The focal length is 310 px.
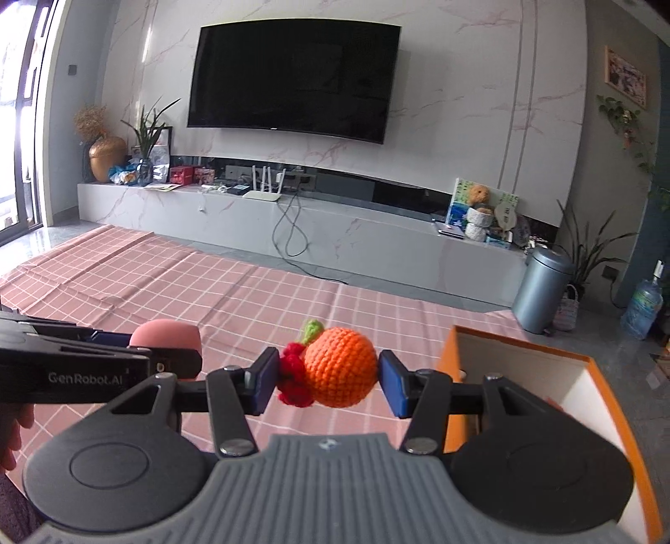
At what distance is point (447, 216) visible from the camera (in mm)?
1675

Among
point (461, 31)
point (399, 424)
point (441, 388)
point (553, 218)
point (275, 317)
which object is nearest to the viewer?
point (441, 388)

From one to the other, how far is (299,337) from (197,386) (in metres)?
0.370

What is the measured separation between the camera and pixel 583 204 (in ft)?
4.725

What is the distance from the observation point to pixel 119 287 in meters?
0.500

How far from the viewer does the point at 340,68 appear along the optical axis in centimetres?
136.7

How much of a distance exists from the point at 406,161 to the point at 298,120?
2.075ft

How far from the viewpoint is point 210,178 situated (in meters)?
1.885

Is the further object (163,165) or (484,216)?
(163,165)

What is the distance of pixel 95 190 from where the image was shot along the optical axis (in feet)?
5.940

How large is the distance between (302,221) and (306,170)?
36.6 cm

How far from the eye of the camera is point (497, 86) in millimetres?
1306

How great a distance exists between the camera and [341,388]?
0.134m

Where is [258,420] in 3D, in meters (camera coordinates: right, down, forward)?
(-0.078, 0.151, 0.316)

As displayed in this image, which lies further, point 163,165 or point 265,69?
point 163,165

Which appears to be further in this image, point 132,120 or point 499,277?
point 132,120

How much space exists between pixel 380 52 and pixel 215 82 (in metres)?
0.970

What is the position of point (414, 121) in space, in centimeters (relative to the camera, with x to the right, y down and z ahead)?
(46.1, -87.8, 151.2)

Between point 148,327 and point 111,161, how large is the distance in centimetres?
241.7

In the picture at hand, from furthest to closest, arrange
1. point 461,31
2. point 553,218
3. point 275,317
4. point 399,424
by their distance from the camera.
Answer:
1. point 553,218
2. point 461,31
3. point 275,317
4. point 399,424

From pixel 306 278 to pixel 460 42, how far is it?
64.64 inches

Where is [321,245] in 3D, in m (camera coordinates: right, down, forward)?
(-0.044, -0.195, 1.644)

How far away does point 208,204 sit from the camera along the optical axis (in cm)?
167.5
